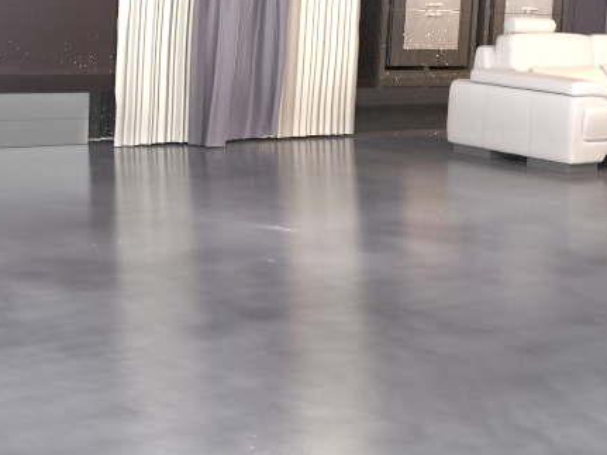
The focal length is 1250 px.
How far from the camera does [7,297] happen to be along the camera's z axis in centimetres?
379

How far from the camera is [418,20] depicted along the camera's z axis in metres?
9.61

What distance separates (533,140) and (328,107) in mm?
1415

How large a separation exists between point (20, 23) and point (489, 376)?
522 cm

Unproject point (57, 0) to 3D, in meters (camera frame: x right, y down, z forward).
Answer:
(-1.60, -1.46, 7.93)

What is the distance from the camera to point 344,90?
817 cm

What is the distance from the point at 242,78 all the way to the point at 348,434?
15.7ft

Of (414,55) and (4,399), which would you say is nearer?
(4,399)

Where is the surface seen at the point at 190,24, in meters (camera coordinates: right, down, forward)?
(-0.66, -1.19, 7.26)

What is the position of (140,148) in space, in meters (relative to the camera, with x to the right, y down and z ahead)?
(-0.93, -0.44, 7.09)

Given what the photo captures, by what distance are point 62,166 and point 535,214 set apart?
232 centimetres

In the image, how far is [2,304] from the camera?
12.2 feet

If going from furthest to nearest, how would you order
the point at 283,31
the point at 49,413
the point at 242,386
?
the point at 283,31 > the point at 242,386 > the point at 49,413

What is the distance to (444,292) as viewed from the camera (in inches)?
168

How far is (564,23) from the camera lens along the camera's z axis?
1082 cm

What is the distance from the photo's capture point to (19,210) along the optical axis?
5.10 m

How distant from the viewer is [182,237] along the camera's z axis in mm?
4821

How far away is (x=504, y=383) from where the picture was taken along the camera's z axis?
336cm

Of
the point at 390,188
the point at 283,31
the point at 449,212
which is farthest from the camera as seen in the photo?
the point at 283,31

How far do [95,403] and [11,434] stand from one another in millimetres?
271

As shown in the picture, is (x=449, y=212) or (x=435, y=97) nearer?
(x=449, y=212)

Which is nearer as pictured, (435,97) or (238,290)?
(238,290)

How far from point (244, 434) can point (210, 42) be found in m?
4.64
